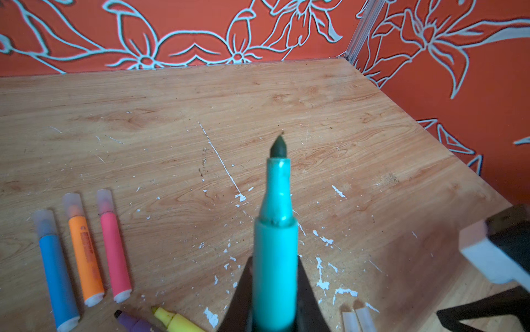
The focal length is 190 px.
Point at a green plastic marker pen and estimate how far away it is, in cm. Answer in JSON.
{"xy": [282, 247], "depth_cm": 5.6}
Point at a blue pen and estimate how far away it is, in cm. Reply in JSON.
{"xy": [58, 278], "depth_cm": 19.1}
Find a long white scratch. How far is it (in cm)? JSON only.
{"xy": [241, 197], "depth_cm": 29.4}
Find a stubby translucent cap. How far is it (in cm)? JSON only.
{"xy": [103, 195], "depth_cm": 24.8}
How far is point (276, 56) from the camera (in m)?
0.598
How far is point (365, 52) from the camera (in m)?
0.690
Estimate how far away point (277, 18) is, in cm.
51.9
